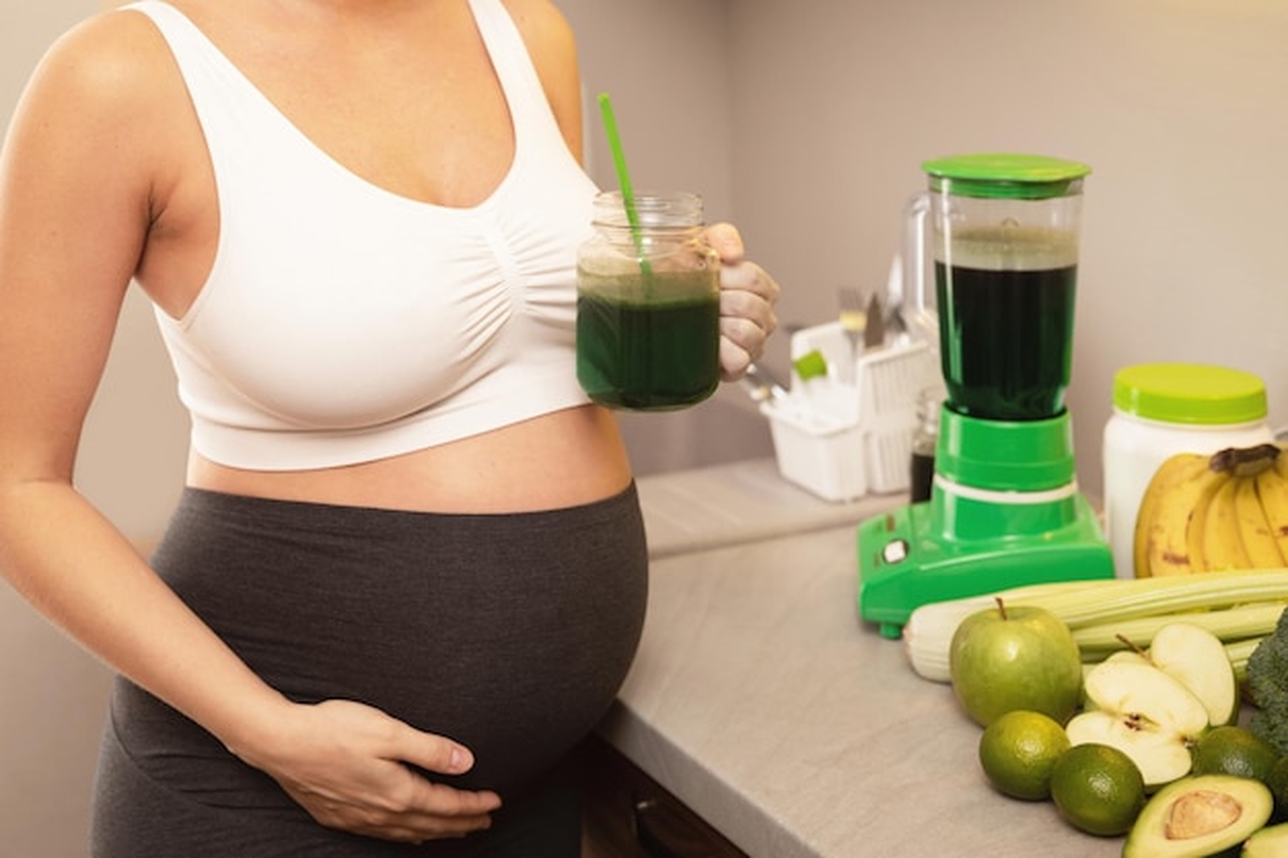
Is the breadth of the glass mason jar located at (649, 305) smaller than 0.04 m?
nope
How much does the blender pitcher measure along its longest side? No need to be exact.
It's 0.2 m long.
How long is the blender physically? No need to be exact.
Roughly 0.3 m at its longest.
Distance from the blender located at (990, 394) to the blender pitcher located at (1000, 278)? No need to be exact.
They're about 0.1 m apart.
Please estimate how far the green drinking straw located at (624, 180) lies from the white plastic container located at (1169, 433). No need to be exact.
Roughly 0.5 m.
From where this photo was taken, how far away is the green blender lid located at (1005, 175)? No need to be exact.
It's about 1.8 m away.
